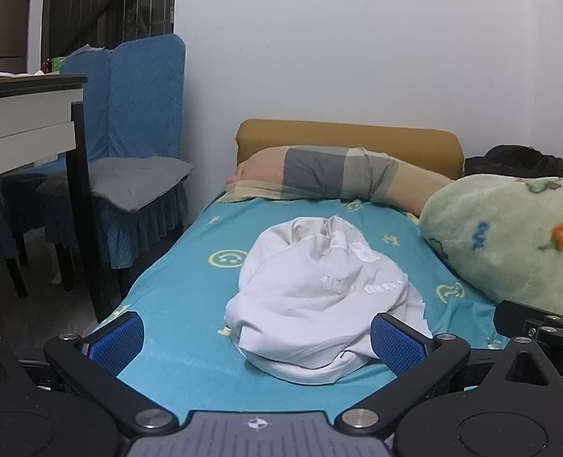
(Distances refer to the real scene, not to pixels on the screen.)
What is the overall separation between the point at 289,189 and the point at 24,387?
868mm

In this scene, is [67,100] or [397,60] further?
[397,60]

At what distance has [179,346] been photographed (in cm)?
39.4

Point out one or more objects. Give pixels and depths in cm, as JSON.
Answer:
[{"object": "crumpled white shirt", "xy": [321, 299], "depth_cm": 40.8}]

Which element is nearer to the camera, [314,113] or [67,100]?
[67,100]

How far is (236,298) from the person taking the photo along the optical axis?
38.8 cm

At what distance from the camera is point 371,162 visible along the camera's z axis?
36.68 inches

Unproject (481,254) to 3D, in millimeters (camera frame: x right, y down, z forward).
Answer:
(333, 42, 517)

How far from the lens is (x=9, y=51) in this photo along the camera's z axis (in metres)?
1.23

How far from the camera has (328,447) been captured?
0.05 m

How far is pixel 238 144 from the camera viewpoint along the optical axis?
4.011 ft

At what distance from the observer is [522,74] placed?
107.4 cm

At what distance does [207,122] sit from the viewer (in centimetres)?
136.3

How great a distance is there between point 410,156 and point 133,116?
1.02m

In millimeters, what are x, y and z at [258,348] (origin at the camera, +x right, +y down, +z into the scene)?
(-23, 125, 352)

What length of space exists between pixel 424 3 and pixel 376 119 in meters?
0.52

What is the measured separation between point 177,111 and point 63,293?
31.09 inches

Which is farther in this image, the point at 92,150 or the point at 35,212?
the point at 92,150
